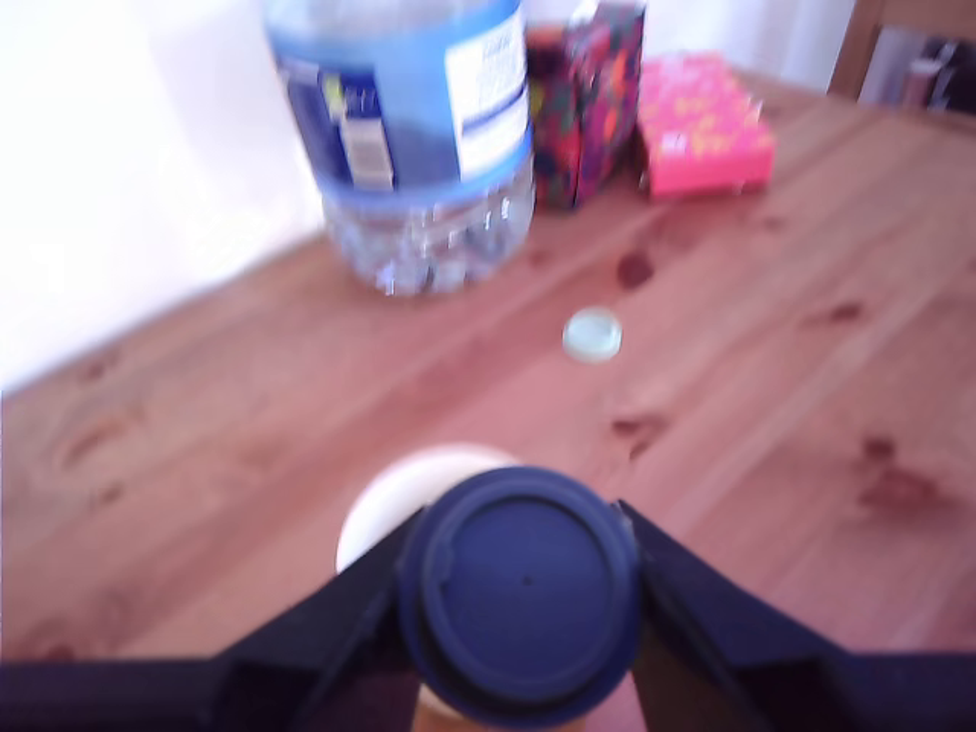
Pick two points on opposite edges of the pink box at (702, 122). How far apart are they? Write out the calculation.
True span ≈ 9.1 cm
Opposite edges: (640, 129), (758, 117)
Span in the image = √((758 − 640)² + (129 − 117)²) = 119 px
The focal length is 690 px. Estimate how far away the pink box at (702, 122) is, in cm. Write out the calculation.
Depth = focal length × true span ÷ span in the image = 690 × 9.1 ÷ 119 = 52.8 cm
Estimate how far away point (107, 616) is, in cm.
33.9
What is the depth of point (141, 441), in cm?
41.9
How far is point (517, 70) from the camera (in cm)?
41.5
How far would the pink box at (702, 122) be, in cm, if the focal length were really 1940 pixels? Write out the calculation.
Depth = focal length × true span ÷ span in the image = 1940 × 9.1 ÷ 119 = 148.4 cm
